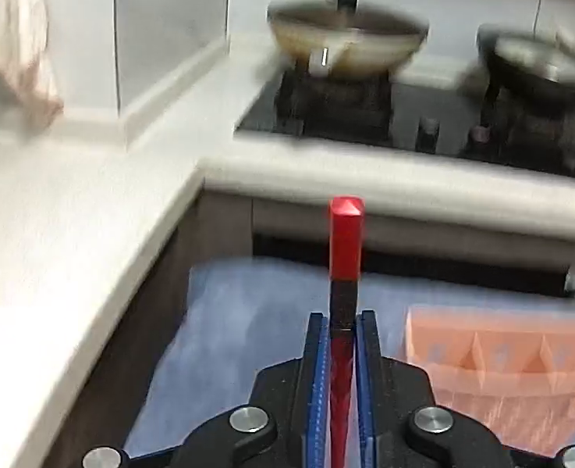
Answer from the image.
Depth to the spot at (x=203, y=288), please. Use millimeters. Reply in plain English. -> Approximately 587 mm.
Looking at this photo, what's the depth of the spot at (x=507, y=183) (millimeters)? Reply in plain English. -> Somewhere near 718 mm.
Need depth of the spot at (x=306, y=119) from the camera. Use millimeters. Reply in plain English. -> About 856 mm.
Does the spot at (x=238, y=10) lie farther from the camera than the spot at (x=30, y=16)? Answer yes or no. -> Yes.
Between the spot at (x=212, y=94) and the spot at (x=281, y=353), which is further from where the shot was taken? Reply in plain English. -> The spot at (x=212, y=94) is deeper.
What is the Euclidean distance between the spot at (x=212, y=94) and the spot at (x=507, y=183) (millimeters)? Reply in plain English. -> It comes to 600 mm.
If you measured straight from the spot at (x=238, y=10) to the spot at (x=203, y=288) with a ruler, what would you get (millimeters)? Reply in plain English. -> Best guess: 843 mm.
